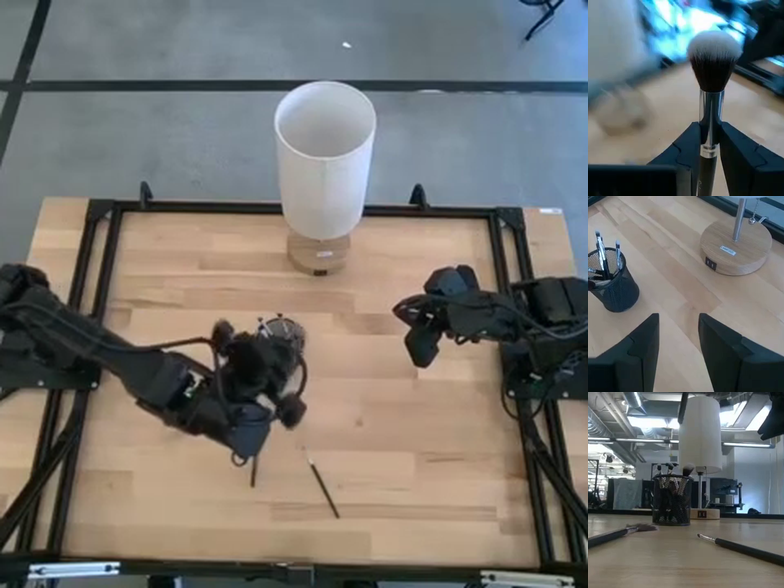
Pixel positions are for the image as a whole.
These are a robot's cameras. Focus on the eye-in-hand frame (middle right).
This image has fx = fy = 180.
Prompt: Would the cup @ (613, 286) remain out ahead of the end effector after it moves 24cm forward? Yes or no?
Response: no

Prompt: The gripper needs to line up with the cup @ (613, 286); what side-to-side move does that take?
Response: left by 9.4cm

